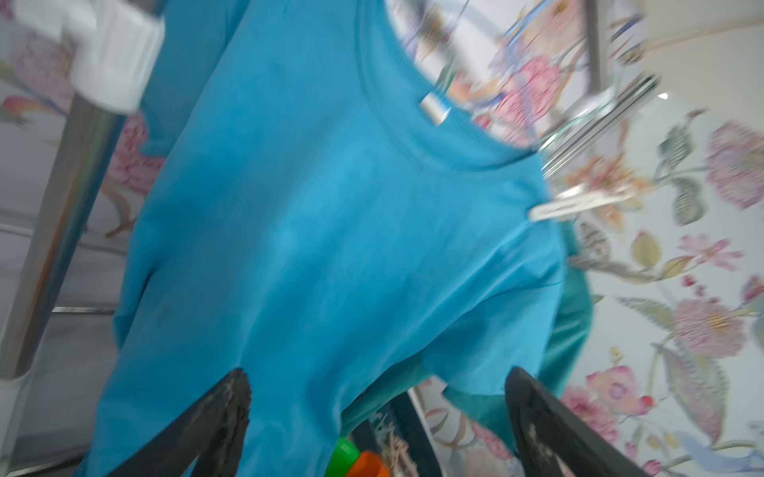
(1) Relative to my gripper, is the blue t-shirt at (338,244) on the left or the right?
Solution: left
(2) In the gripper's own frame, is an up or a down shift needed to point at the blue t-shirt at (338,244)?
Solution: Down.
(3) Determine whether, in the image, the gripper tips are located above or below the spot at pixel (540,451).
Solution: Above.
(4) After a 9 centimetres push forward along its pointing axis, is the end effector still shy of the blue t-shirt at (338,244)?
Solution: Yes.
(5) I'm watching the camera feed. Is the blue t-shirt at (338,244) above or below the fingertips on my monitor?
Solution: Above.
